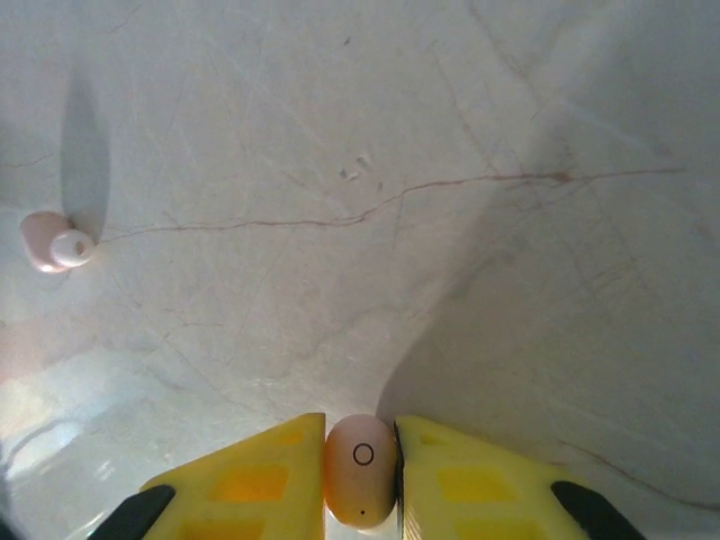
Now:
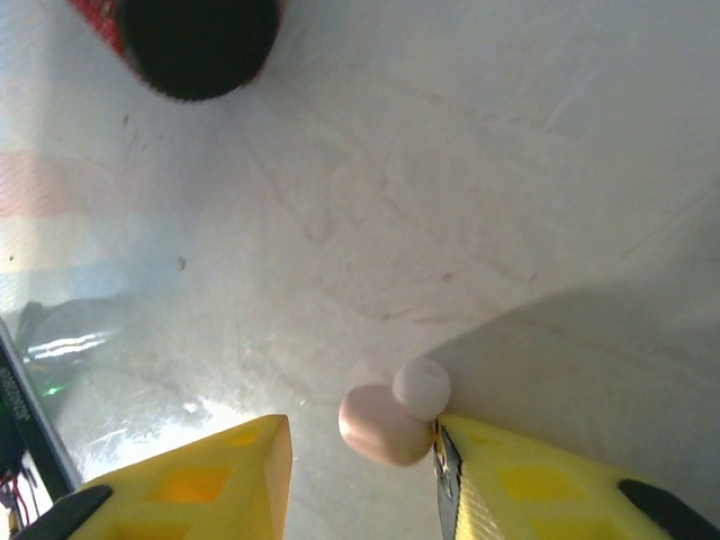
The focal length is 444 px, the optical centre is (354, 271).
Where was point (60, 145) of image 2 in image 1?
out of view
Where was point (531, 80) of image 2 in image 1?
[35, 139]
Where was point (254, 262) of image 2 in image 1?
[20, 296]
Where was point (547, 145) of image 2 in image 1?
[50, 164]
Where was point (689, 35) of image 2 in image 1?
[51, 99]
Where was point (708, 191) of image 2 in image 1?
[82, 154]
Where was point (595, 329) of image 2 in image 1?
[95, 235]
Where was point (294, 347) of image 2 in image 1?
[50, 333]
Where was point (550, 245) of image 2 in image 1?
[71, 207]
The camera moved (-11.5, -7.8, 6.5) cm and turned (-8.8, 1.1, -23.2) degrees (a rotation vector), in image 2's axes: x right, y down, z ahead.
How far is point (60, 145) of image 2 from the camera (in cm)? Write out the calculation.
Same point in image 1: out of view, so can't triangulate
Depth ≈ 20.6 cm
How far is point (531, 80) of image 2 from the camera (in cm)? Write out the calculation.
Same point in image 1: (35, 139)
Lens distortion: small
Corrected for the turn = (35, 139) rotated by (8.8, -1.1, 23.2) degrees = (95, -72)
Disparity in x = 95 - 531 = -436 px
Pixels from centre = 95 - 354 = -259 px
Depth = (focal length * move right - pixels from centre * move ahead) / disparity = (444 * (-11.5) - (-259) * 6.5) / (-436) = (-5106 - (-1683.5)) / (-436) = -3422.5 / (-436) = 7.8 cm
